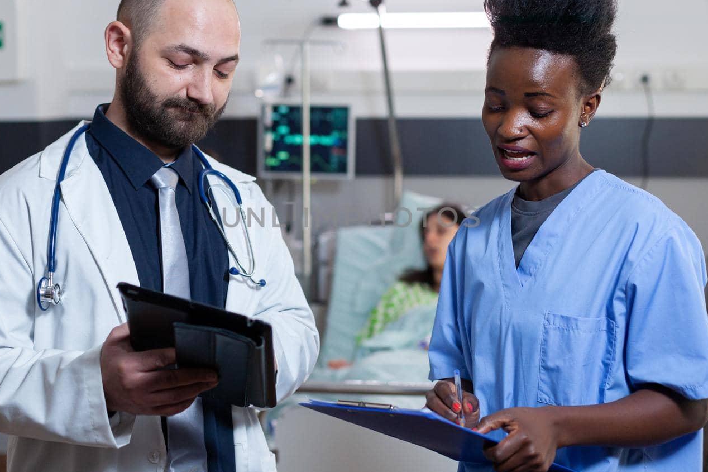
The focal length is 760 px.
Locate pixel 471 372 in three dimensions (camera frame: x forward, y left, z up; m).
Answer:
(1.11, -0.17, -0.20)

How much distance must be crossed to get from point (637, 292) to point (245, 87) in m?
2.34

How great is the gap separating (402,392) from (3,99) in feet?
6.60

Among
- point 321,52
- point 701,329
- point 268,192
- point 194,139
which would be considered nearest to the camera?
point 701,329

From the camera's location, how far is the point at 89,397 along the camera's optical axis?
95 cm

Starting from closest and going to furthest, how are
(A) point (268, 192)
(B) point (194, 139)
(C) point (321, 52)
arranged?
(B) point (194, 139) < (A) point (268, 192) < (C) point (321, 52)

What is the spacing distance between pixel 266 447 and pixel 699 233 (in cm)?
216

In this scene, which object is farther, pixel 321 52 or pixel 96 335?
pixel 321 52

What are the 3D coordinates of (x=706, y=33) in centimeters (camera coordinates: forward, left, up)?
(285, -132, 76)

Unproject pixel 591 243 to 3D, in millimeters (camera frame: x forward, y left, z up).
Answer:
(990, -308, -9)

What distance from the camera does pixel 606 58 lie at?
104 centimetres

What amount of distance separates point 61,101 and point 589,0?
247 cm

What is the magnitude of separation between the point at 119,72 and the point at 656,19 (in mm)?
2252

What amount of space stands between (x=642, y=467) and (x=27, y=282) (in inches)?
33.2

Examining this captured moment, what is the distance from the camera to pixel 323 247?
2814mm

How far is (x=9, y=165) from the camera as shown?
2.85m

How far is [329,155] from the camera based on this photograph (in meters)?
2.83

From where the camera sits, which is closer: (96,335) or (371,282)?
(96,335)

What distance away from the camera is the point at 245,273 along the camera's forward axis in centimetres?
117

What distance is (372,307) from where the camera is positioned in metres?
2.86

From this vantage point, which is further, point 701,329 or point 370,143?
point 370,143

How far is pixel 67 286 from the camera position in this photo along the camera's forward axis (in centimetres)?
104

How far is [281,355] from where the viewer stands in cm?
114
